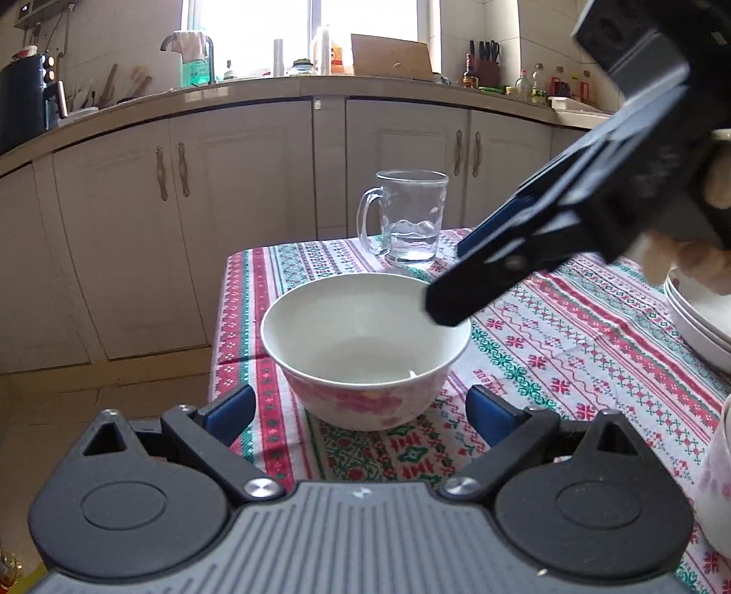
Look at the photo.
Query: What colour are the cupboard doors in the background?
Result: white
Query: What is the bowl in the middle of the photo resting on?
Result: a table with a patterned cloth
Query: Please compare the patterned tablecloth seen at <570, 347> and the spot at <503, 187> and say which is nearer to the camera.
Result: patterned tablecloth seen at <570, 347>
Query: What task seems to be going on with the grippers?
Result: The grippers seem to be reaching for the bowl to pick it up or move it.
